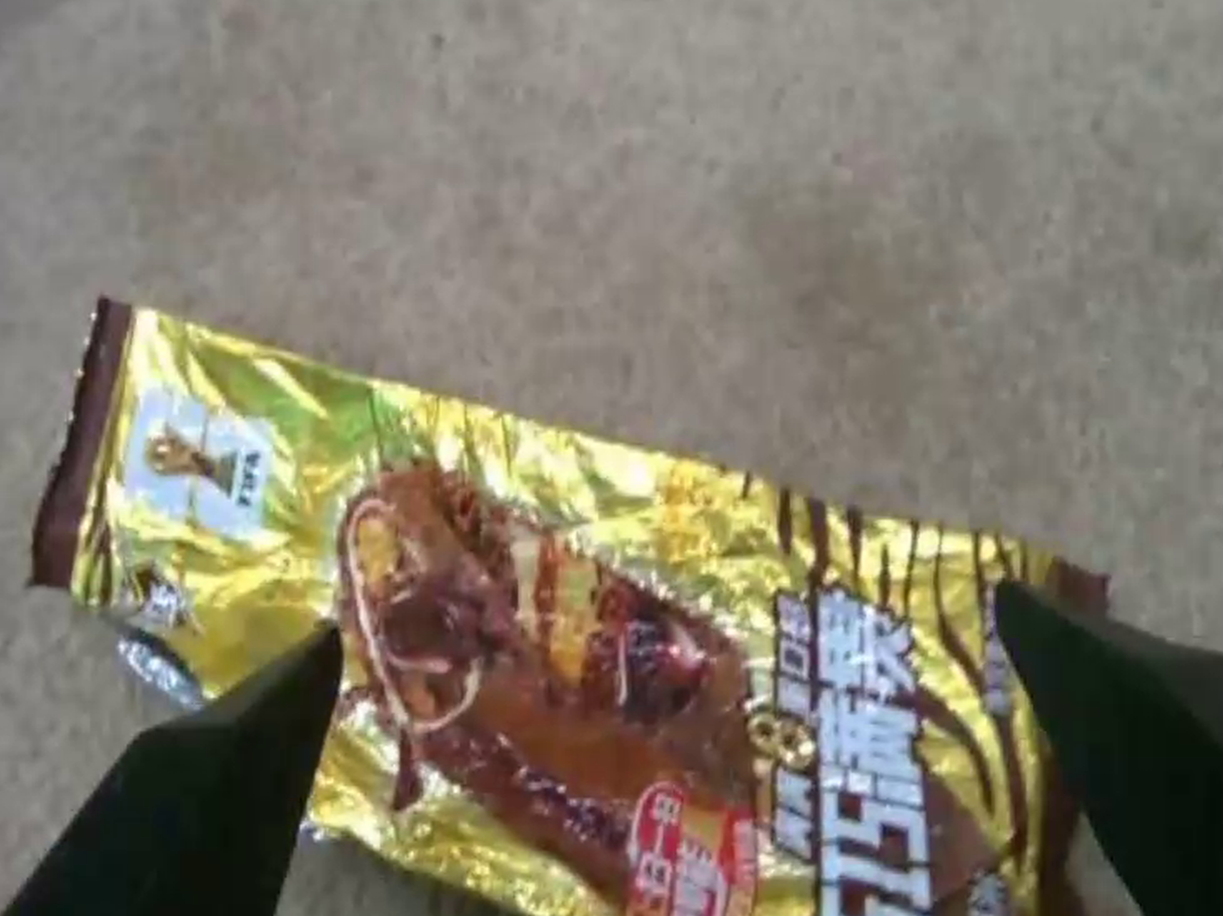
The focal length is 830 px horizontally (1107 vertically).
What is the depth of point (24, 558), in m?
0.192
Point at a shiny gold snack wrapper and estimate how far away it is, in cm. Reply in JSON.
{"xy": [698, 713], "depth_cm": 14.4}
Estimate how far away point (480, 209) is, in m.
0.223
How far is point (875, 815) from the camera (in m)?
0.132
